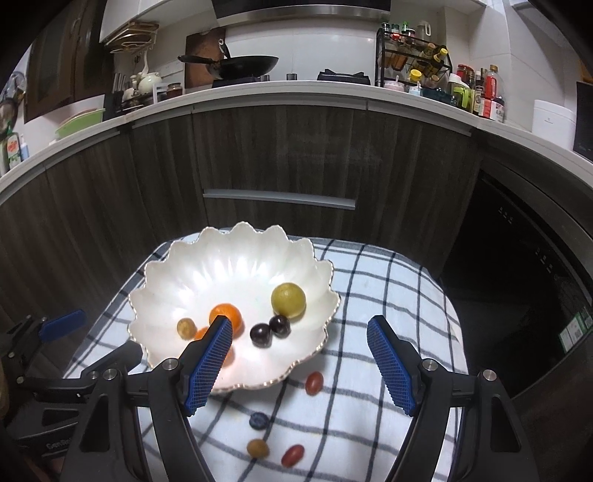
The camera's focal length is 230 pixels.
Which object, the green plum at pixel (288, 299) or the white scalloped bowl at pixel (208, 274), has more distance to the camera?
white scalloped bowl
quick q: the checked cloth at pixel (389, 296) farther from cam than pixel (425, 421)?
yes
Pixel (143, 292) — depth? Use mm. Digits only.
268
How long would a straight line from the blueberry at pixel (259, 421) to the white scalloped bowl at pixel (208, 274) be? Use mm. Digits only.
250
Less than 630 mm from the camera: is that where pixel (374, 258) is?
yes
